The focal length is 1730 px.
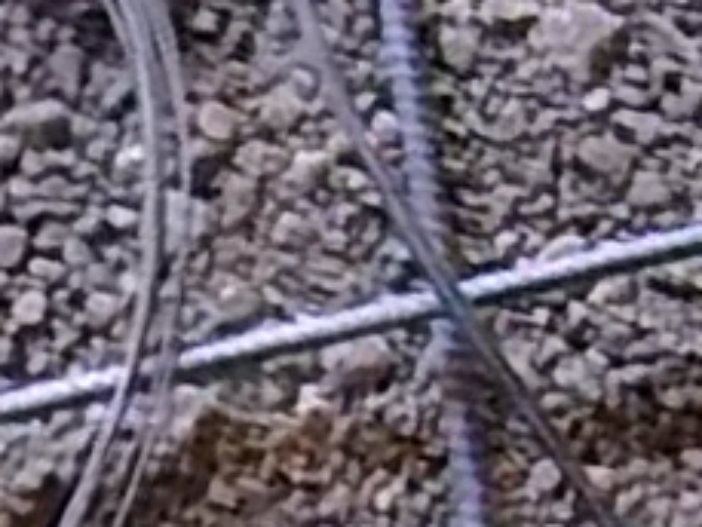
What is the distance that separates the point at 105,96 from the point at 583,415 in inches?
7.59

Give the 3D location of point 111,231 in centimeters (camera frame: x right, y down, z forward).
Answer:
(-7.9, -1.1, 58.7)

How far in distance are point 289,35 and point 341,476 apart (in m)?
0.150

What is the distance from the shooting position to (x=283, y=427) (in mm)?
568

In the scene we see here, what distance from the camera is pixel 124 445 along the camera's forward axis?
0.578m

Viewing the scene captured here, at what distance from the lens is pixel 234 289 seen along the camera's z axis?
0.577 metres

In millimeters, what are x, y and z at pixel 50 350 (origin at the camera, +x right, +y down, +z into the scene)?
(-98, 28, 586)

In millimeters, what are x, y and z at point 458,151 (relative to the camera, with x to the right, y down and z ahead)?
(36, -37, 578)

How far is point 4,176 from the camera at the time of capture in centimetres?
59.4

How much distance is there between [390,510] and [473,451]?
0.109 ft

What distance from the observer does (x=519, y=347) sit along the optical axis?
22.46 inches

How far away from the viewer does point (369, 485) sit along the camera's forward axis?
568 millimetres

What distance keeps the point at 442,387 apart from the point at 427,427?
1.4 centimetres

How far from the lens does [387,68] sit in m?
0.582

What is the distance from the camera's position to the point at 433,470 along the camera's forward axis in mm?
565

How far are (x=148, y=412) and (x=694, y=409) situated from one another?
178mm

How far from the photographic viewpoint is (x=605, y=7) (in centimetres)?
58.0
